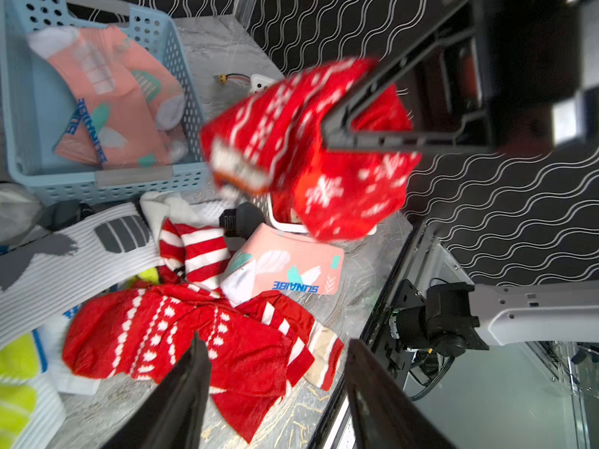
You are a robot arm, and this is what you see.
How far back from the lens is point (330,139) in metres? 0.122 meters
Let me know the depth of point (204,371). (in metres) 0.089 meters
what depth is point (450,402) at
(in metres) 0.488 meters
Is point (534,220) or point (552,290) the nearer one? point (552,290)
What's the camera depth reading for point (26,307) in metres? 0.211 meters
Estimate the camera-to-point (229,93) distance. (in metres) 0.511 meters
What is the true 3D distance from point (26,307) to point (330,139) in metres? 0.297 meters
